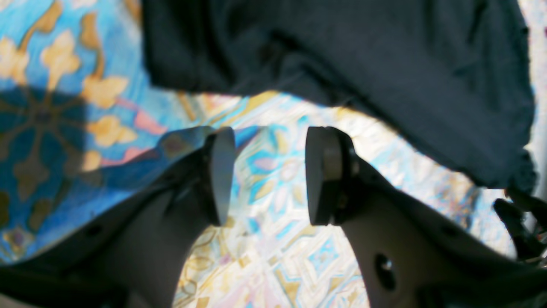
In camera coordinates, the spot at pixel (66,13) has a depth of 87 mm.
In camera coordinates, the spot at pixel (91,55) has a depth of 93 mm.
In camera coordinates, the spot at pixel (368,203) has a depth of 79 mm.
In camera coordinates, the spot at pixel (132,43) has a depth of 99 mm.
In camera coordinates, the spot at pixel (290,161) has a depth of 155 mm.
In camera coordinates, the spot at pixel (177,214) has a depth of 77 mm.
